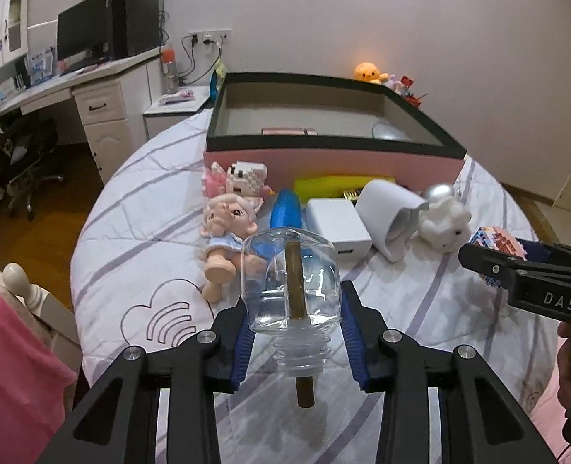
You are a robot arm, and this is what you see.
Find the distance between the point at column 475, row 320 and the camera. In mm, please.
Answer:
151mm
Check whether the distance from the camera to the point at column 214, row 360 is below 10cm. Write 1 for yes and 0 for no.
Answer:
1
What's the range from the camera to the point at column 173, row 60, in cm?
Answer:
105.2cm
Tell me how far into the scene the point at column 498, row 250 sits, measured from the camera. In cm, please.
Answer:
13.5cm
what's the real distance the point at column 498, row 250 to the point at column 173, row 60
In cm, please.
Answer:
151.6cm
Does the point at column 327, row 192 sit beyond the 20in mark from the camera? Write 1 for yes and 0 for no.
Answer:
0
